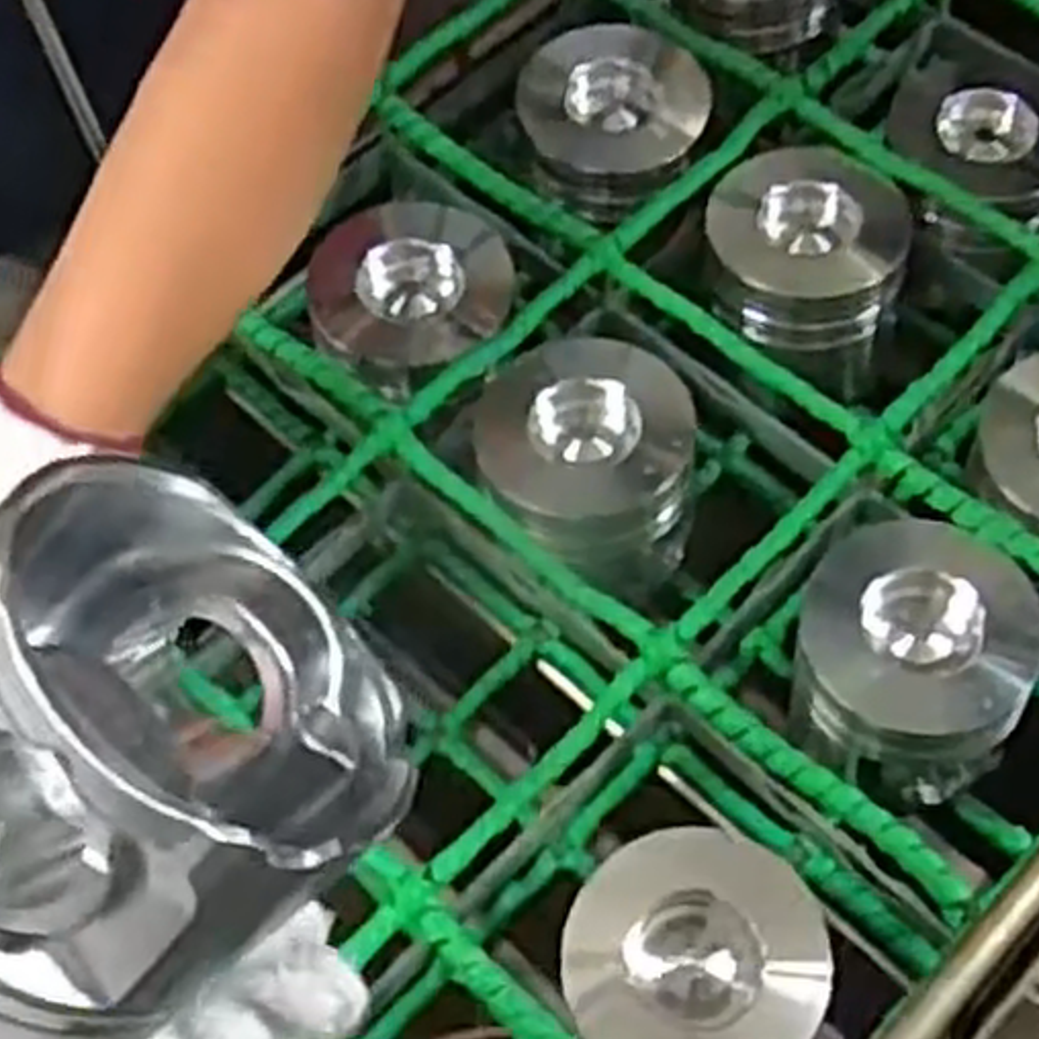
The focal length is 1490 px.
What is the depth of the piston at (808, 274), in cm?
70.6
